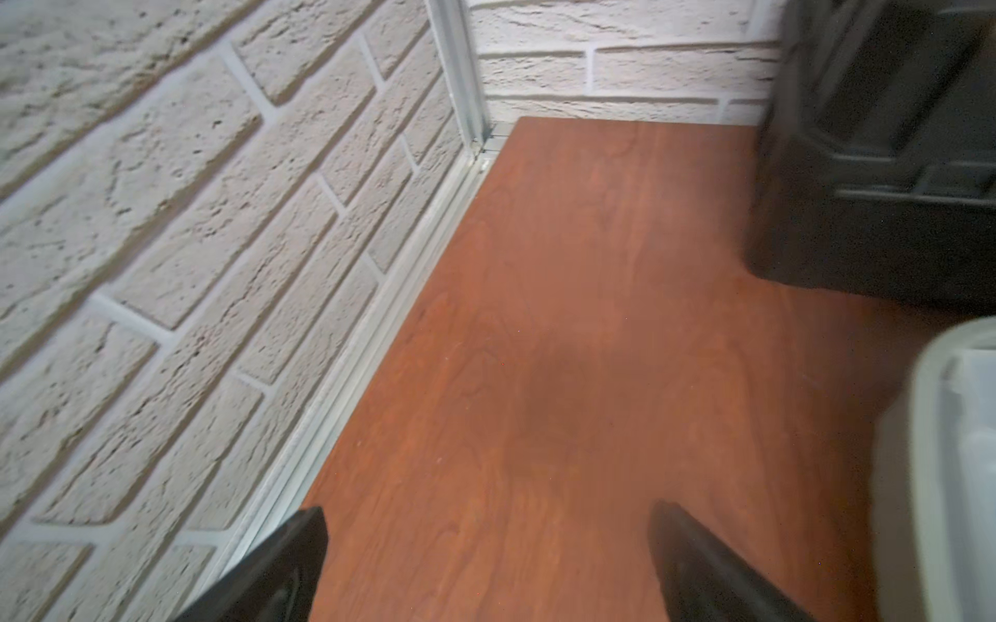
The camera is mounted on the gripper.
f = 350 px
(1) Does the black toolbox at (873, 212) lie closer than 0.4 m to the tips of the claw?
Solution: yes
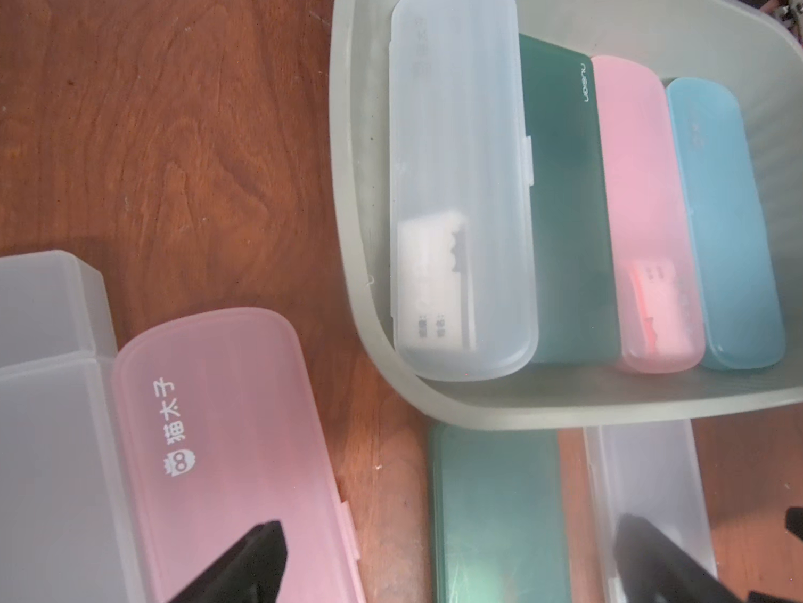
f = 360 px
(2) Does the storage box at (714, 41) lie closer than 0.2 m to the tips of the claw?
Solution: no
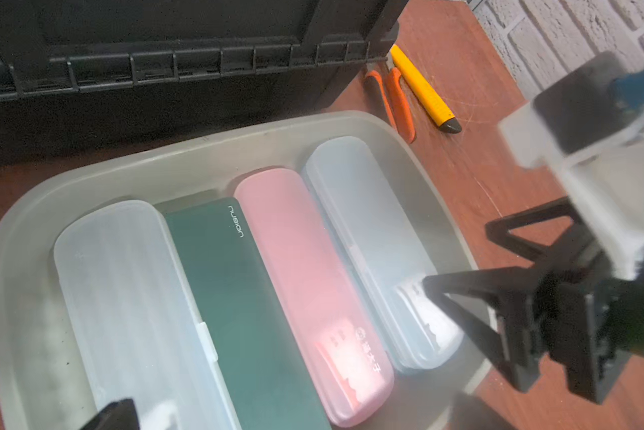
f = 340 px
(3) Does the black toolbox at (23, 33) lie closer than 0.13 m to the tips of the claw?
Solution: no
